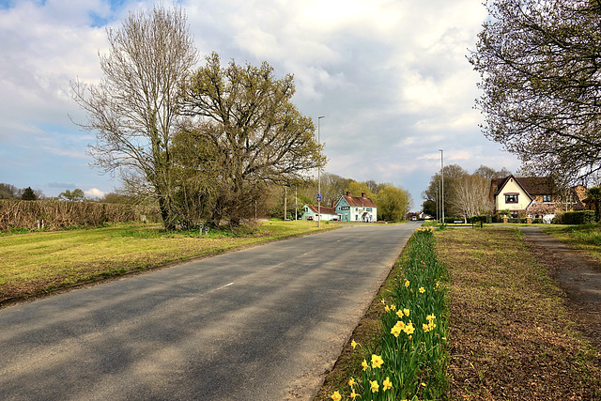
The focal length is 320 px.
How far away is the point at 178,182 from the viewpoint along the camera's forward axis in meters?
21.0

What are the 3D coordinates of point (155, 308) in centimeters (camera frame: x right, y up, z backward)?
(-287, -214, -639)

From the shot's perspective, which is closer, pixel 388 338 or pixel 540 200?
pixel 388 338

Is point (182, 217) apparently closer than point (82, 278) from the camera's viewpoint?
No

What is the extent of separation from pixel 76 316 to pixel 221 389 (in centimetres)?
407

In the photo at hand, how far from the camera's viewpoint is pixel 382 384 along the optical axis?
261 cm

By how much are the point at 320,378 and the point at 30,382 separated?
331cm

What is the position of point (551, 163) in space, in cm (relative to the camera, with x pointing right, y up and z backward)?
(1177, 172, -1513)

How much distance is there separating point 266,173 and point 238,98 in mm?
5576

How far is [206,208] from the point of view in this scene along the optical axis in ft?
70.4

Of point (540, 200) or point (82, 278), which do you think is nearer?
point (82, 278)

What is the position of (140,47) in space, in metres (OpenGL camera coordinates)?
(-10.33, 9.87, -20.83)

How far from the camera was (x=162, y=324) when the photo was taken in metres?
5.49

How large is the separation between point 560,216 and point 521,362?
42373mm

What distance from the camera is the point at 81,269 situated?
9750 millimetres

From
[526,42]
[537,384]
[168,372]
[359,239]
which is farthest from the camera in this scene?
[359,239]

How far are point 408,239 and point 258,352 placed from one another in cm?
1798

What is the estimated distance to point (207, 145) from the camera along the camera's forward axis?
2081 cm

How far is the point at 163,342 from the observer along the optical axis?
477 centimetres

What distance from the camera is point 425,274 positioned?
6.27 metres

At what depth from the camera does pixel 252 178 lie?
73.5 feet

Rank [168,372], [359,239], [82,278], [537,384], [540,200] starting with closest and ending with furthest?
[537,384] → [168,372] → [82,278] → [359,239] → [540,200]

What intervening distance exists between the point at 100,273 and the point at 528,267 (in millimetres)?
12289
